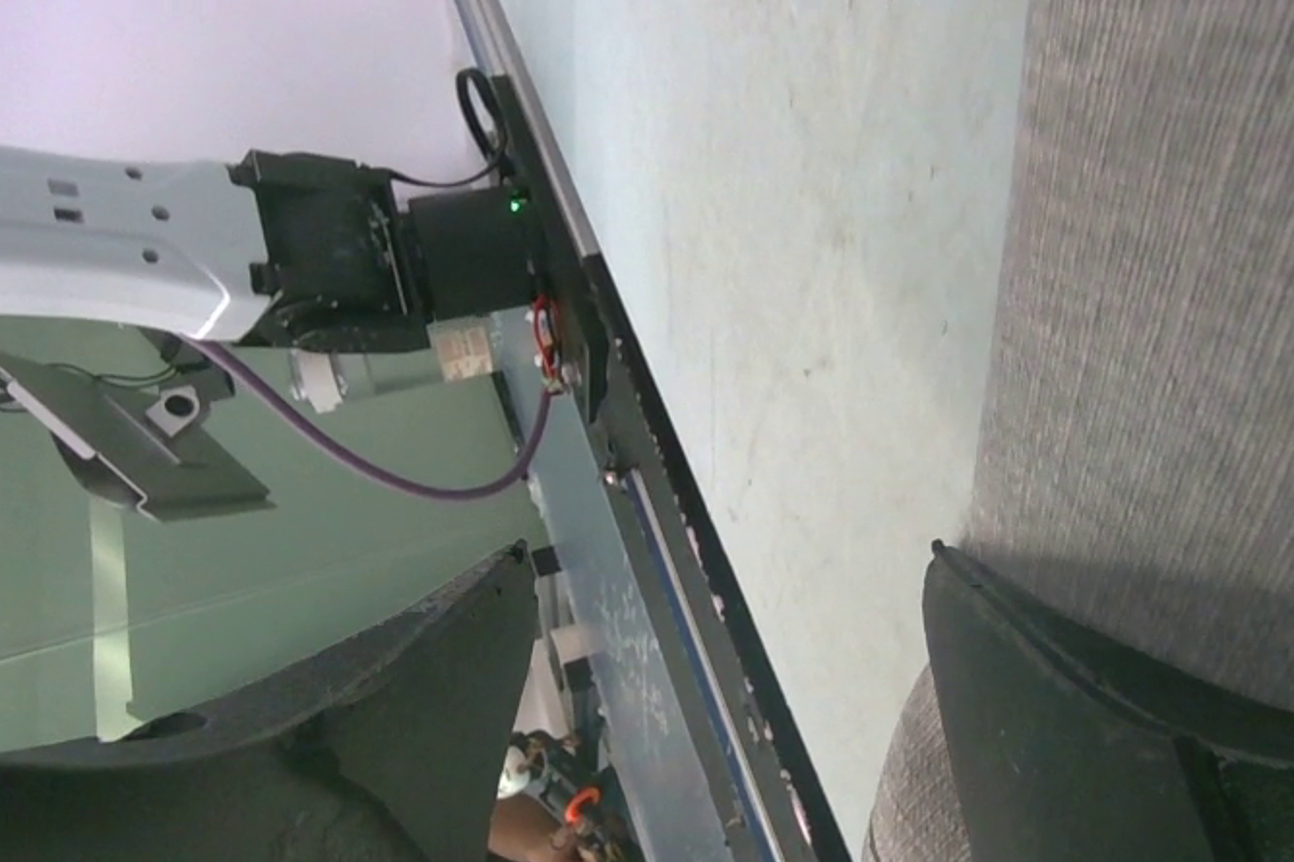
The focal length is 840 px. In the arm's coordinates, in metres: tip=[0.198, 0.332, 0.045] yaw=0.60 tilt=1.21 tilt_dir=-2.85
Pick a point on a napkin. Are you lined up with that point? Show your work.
Napkin: pixel (1265, 291)
Going straight down, the gripper lands at: (908, 512)
Error right in the picture: about 0.056 m
Error up in the picture: about 0.067 m
Picture right, in the arm's axes = (cos(yaw), sin(yaw)) = (cos(0.60), sin(0.60)) = (0.825, 0.565)
Picture up, in the arm's axes = (-sin(yaw), cos(yaw)) = (-0.565, 0.825)
Move = error right * picture right + error up * picture up = 0.056 * (0.825, 0.565) + 0.067 * (-0.565, 0.825) = (0.008, 0.087) m
Goal = tip + move = (0.198, 0.332) + (0.008, 0.087) = (0.206, 0.419) m
Length of the move = sqrt(0.008^2 + 0.087^2) = 0.087 m
Lined up (within 0.02 m)? 0.087 >= 0.02, so no
